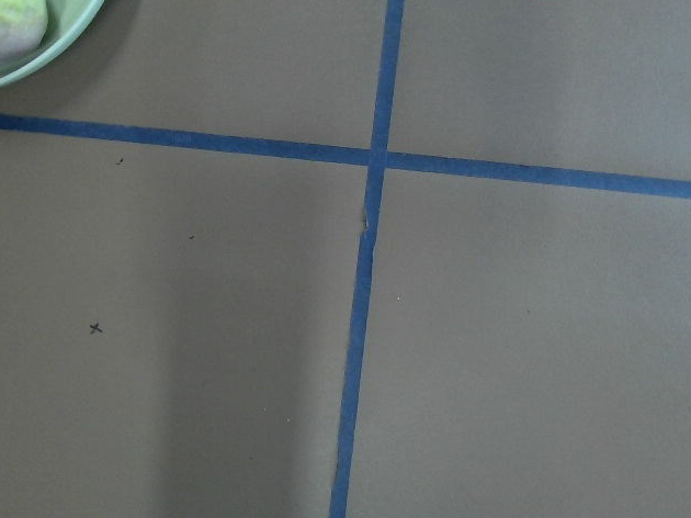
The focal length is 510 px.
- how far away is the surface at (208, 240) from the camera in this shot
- 0.317 m
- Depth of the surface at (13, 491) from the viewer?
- 0.332 m
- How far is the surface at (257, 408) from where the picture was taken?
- 0.321 m
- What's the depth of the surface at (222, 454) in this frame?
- 0.324 m
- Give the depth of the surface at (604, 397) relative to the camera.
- 0.311 m
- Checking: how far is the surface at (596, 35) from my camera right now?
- 0.300 m
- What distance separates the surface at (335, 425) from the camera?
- 0.320 m
